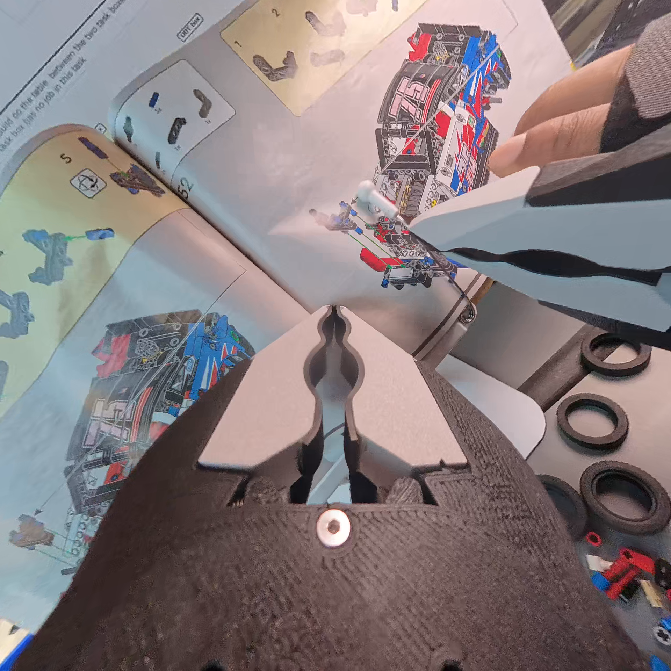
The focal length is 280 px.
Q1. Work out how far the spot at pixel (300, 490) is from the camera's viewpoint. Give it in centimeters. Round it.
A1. 16 cm

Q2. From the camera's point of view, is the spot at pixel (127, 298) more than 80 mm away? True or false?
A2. true

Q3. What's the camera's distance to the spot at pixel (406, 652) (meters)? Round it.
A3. 0.04 m

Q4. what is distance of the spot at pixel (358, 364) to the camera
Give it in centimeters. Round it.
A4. 10 cm

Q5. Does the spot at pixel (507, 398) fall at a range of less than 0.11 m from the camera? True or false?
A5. false

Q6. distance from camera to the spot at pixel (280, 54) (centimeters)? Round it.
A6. 13 cm

